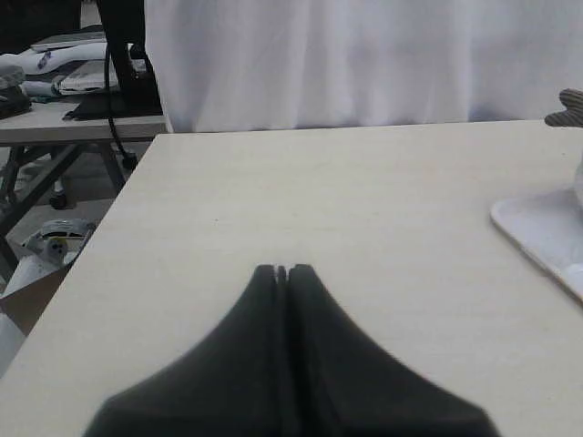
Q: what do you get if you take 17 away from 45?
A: you get 28
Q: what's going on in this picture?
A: a dark gripper points out over a mostly empty pale table, with a white tray-like thing partly in view on the right, a white curtain behind, and a cluttered desk in the back left.
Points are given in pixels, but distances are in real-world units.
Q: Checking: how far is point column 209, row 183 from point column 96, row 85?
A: Approximately 41.5 centimeters.
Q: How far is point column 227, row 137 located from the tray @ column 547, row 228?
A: Approximately 45.0 centimeters.
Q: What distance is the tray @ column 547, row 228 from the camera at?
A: Approximately 45.3 centimeters.
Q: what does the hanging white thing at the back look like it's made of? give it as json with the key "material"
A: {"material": "fabric"}
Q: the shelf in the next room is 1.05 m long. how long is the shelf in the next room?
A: the shelf in the next room is 1.05 m long.
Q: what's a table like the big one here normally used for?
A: it's normally used for putting things on or working at.
